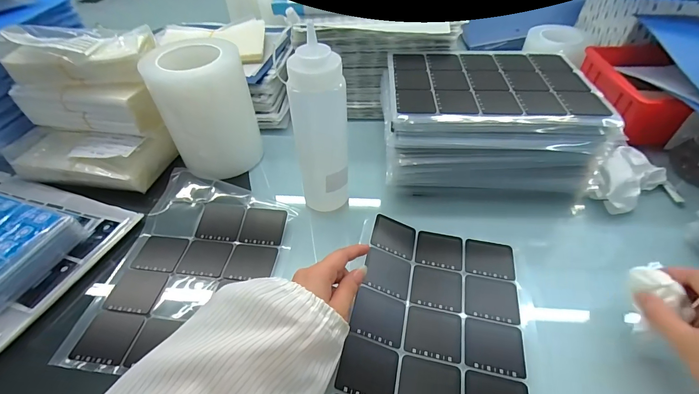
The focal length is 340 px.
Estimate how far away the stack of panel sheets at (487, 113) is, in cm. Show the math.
Edges: (383, 116), (623, 123)
Real span ≈ 36.1 cm
Span in pixels = √((623 - 383)² + (123 - 116)²) = 240 px
Distance = focal length · real span / span in pixels = 340 · 36.1 / 240 = 51.1 cm
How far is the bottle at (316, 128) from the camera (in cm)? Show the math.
Edges: (306, 23), (336, 209)
Real span ≈ 22.3 cm
Span in pixels = √((336 - 306)² + (209 - 23)²) = 188 px
Distance = focal length · real span / span in pixels = 340 · 22.3 / 188 = 40.3 cm
